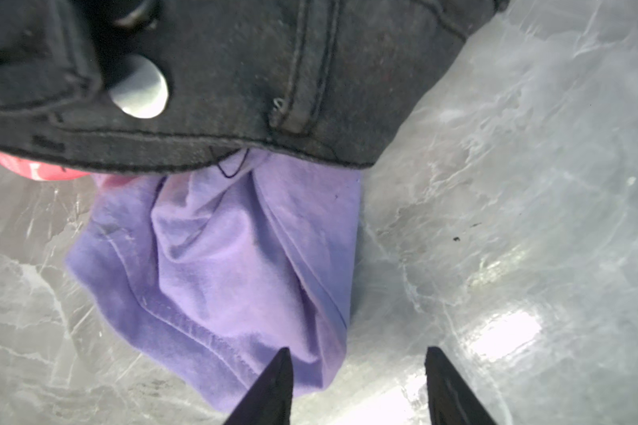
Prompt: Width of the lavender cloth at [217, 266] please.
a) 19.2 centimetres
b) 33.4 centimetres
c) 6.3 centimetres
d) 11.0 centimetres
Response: d

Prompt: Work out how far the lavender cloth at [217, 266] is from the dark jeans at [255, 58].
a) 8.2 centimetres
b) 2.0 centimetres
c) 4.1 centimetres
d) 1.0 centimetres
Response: a

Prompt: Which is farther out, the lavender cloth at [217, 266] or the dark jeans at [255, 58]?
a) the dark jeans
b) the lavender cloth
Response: b

